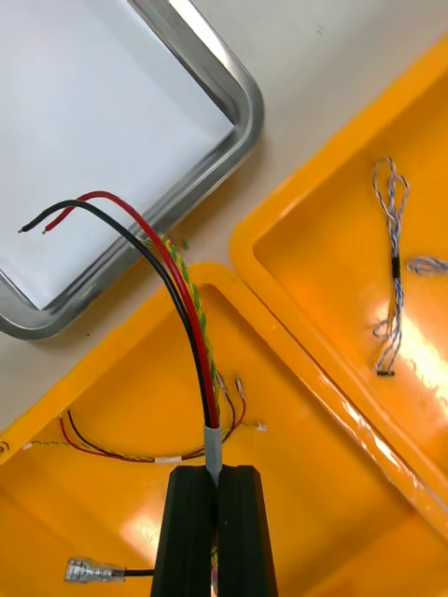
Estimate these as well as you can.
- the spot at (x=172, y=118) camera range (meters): 0.278
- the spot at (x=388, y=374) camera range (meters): 0.312
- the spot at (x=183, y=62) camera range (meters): 0.270
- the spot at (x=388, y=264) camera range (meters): 0.304
